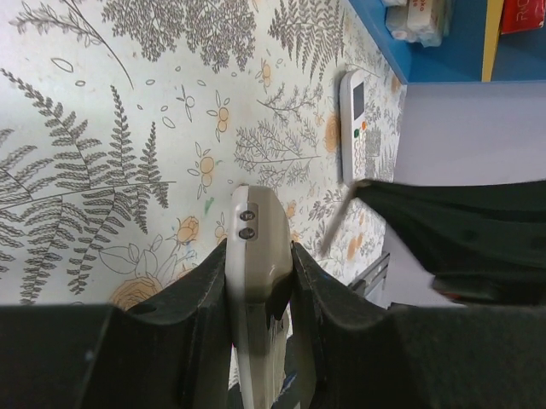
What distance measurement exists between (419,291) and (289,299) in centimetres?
74.9

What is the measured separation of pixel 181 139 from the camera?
19.7 centimetres

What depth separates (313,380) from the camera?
0.217 ft

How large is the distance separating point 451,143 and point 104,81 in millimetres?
708

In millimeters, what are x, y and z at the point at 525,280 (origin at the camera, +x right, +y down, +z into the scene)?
(135, 38, 172)

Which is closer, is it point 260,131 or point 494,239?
point 494,239

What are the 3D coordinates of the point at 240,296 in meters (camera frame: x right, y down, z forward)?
(-0.008, 0.027, 0.103)

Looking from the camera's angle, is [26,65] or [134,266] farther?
[134,266]

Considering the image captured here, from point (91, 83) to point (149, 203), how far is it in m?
0.07

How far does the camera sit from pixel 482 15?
54.3 cm

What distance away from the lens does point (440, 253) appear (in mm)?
212

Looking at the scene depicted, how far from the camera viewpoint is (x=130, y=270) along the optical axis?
18.2 centimetres

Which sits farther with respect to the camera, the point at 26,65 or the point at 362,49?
the point at 362,49

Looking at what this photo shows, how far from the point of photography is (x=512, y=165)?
25.08 inches

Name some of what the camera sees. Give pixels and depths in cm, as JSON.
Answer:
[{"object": "remote", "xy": [256, 242], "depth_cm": 10.8}]

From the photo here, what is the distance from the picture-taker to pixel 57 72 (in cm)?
13.5

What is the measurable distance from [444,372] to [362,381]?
18 millimetres

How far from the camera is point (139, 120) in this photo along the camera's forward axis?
0.17 meters
